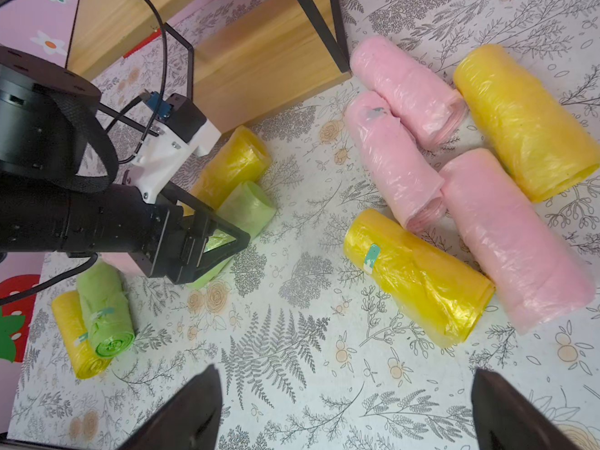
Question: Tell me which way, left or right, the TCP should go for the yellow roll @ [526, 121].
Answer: right

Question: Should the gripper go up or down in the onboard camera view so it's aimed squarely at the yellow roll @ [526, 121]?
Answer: up

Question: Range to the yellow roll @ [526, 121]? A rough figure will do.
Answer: ~250 mm

